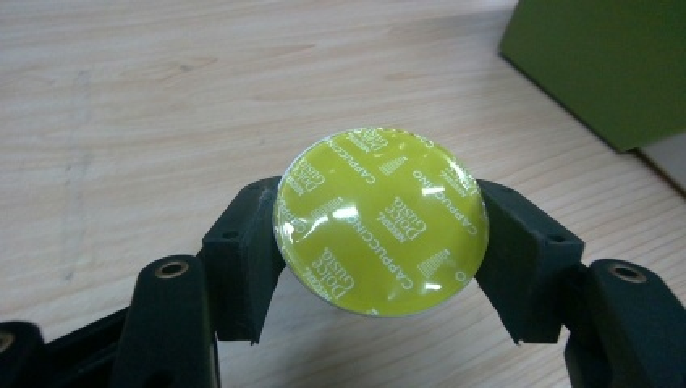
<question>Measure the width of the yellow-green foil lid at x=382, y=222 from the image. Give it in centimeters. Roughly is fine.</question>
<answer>Probably around 5 centimeters.</answer>
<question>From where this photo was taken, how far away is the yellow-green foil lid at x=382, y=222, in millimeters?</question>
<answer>The depth is 76 millimeters.</answer>
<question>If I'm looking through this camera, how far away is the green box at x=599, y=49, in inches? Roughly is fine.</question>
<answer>I'd estimate 8 inches.</answer>
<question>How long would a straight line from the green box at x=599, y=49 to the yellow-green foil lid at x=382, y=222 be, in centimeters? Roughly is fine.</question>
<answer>They're about 21 centimeters apart.</answer>
